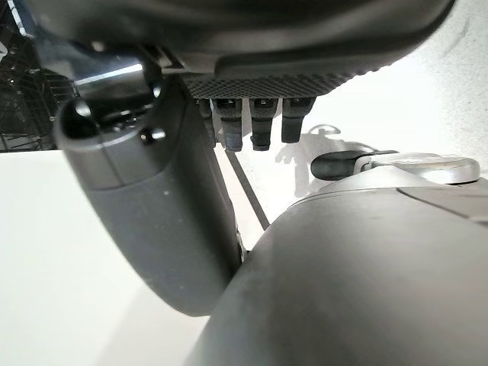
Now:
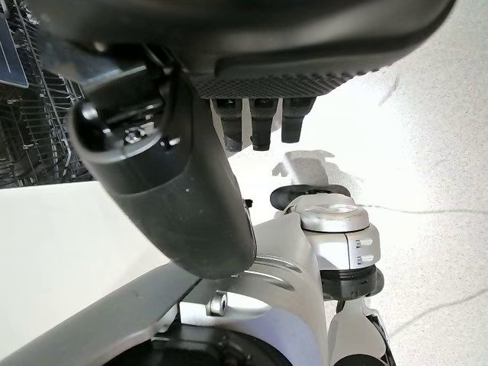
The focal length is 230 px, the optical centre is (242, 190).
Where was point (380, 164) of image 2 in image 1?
[443, 124]
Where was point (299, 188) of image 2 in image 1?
[346, 154]
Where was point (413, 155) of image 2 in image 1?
[481, 113]
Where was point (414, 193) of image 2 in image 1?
[479, 156]
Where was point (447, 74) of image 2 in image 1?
out of view
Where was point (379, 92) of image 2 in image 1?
[445, 39]
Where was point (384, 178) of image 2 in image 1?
[446, 139]
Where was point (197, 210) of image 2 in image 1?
on the gripper
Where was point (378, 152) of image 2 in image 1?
[441, 109]
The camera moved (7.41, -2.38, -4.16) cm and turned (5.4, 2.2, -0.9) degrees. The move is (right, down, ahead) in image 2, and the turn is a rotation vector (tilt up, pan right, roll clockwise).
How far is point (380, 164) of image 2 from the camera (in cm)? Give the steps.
Match in image 1: (443, 124)
Lens distortion: small
Corrected for the turn = (443, 124) rotated by (-5.4, -2.2, 0.9) degrees = (425, 151)
Parallax in x = 425 − 380 = 45 px
Pixels from centre = 425 − 242 = 183 px
Depth = (focal length × move right − pixels from centre × move ahead) ÷ parallax = (230 × 7.41 − 183 × (-4.16)) ÷ 45 = (1704.3 − (-761.28)) ÷ 45 = 2465.58 ÷ 45 = 54.8 cm
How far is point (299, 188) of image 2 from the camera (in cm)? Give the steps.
Match in image 1: (346, 154)
Lens distortion: small
Corrected for the turn = (346, 154) rotated by (-5.4, -2.2, 0.9) degrees = (335, 178)
Parallax in x = 335 − 299 = 36 px
Pixels from centre = 335 − 242 = 93 px
Depth = (focal length × move right − pixels from centre × move ahead) ÷ parallax = (230 × 7.41 − 93 × (-4.16)) ÷ 36 = (1704.3 − (-386.88)) ÷ 36 = 2091.18 ÷ 36 = 58.1 cm
